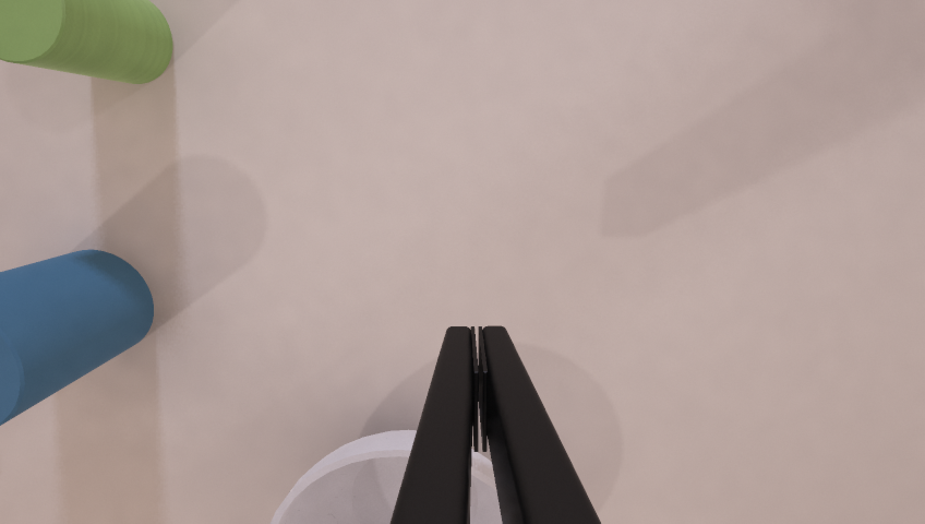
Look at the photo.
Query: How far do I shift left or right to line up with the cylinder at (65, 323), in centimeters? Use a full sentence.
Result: Measured left/right from the fingertips, the cylinder at (65, 323) sits 14.6 centimeters to the left.
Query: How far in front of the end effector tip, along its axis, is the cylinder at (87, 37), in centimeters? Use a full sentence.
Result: The axial distance from the jaws to the cylinder at (87, 37) is 2.9 centimeters.
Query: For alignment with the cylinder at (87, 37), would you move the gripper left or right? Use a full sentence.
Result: From the hand's current position, the cylinder at (87, 37) is to the left.
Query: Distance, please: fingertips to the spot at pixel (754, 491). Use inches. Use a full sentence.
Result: The straight-line distance between the gripper tips and the spot at pixel (754, 491) is 7.2 inches.
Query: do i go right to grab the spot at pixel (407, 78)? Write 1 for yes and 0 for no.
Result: 0
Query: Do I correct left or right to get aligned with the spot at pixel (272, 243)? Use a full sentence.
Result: With the gripper as reference, the spot at pixel (272, 243) sits to the left.
